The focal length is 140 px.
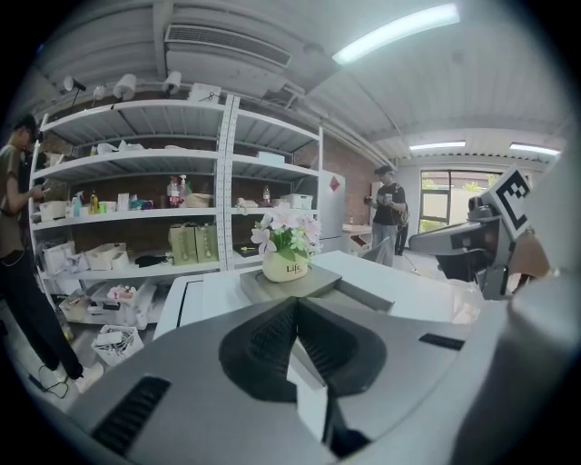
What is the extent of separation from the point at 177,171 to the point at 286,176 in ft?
3.974

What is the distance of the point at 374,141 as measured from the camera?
98.83 inches

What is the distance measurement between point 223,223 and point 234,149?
3.509 ft

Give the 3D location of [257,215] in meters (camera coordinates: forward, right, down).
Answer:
(1.741, -0.460, -0.220)

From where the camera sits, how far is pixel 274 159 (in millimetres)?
1116

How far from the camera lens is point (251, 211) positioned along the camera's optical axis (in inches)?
41.97

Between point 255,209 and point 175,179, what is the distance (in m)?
0.658

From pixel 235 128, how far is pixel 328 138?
187.4 centimetres

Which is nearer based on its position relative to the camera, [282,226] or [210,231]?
[282,226]

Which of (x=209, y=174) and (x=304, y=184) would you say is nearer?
(x=209, y=174)

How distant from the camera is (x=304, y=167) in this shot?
1.331m

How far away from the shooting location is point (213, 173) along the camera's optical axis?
1331 millimetres

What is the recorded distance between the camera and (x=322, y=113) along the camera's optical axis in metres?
1.620

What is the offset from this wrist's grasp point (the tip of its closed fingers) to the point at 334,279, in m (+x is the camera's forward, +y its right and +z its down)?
(0.248, 0.107, 0.075)

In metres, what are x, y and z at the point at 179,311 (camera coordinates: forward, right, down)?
(0.240, -0.266, 0.186)

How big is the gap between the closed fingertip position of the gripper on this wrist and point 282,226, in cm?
20.1

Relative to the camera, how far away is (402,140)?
7.509ft

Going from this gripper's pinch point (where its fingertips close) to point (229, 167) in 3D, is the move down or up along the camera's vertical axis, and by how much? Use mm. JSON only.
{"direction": "up", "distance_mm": 546}

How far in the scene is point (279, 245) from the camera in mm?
309

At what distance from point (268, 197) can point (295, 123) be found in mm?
1587

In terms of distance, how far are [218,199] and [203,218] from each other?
1.798ft

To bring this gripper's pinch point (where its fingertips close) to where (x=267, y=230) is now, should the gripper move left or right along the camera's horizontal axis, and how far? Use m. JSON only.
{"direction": "left", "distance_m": 0.063}

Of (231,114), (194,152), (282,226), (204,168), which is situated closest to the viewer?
(282,226)

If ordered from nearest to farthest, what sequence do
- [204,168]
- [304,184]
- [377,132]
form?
[204,168]
[304,184]
[377,132]

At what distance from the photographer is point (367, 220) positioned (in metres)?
3.460

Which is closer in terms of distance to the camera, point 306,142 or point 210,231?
point 210,231

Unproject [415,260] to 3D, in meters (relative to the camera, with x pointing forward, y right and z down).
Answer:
(2.690, 3.019, 0.681)
